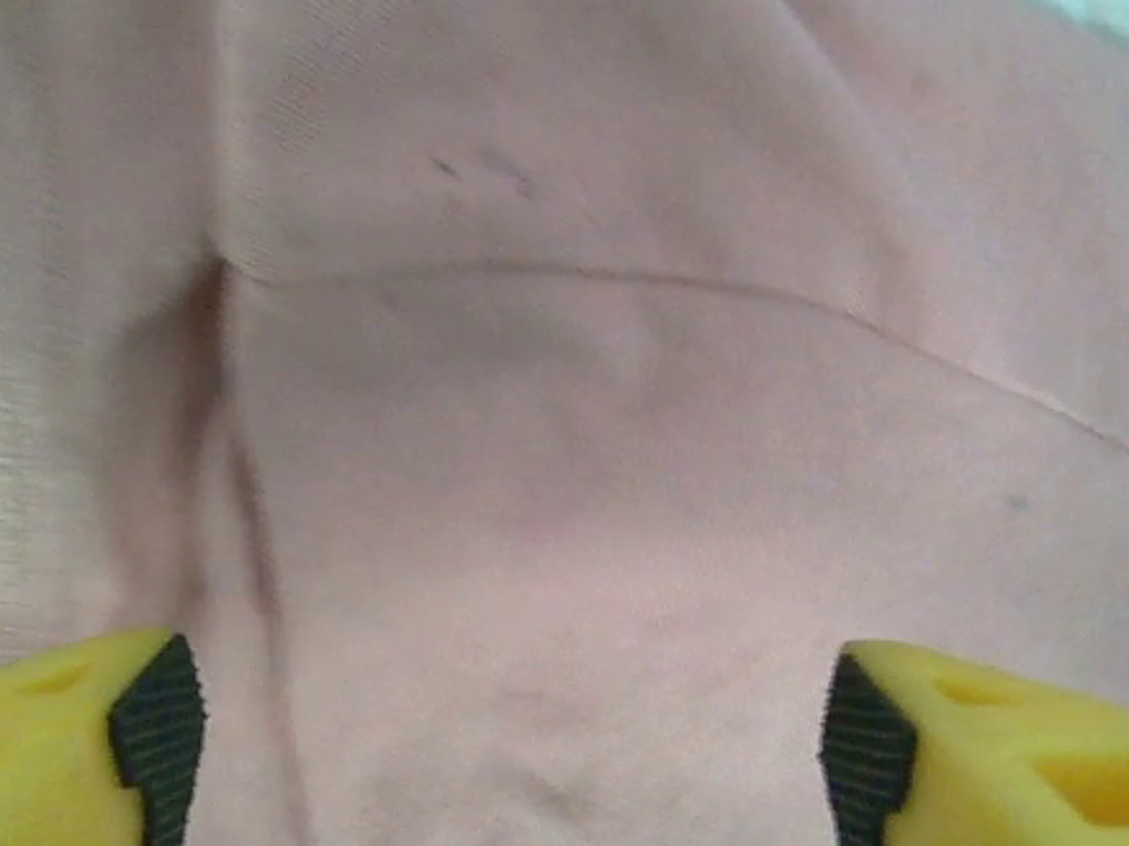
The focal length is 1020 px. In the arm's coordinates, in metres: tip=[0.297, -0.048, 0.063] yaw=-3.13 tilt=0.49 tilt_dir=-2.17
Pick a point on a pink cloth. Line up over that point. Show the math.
Pink cloth: at (523, 289)
Going straight down, the gripper lands at: (401, 538)
Gap right in the image ≈ 0.017 m
Gap up in the image ≈ 0.036 m
Image right, in the arm's axes = (cos(yaw), sin(yaw)) = (cos(-3.13), sin(-3.13)) = (-1.000, -0.012)
Image up, in the arm's axes = (-sin(yaw), cos(yaw)) = (0.012, -1.000)
Move = gap right * image right + gap up * image up = 0.017 * (-1.000, -0.012) + 0.036 * (0.012, -1.000) = (-0.017, -0.036) m
Goal = tip + move = (0.297, -0.048) + (-0.017, -0.036) = (0.280, -0.084) m
Distance to move = sqrt((-0.017)^2 + (-0.036)^2) = 0.040 m
Lined up before the move (within 0.02 m)? 0.040 >= 0.02, so no
